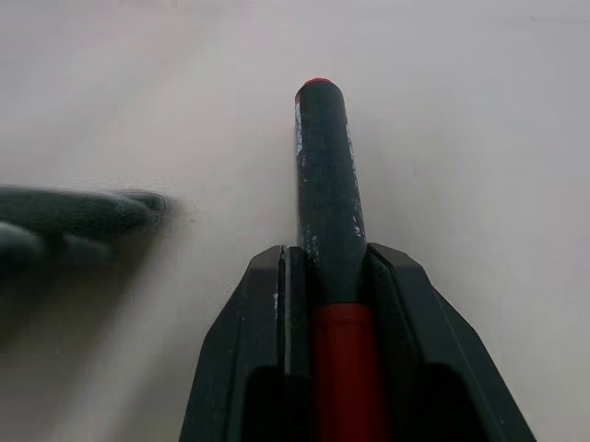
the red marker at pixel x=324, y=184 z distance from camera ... 10 centimetres.
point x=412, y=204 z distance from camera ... 12 centimetres.
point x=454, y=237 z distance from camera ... 11 centimetres.
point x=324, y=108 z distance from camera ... 12 centimetres.
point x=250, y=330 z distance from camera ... 6 centimetres.
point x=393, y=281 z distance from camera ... 7 centimetres.
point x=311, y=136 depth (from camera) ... 11 centimetres.
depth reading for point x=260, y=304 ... 7 centimetres.
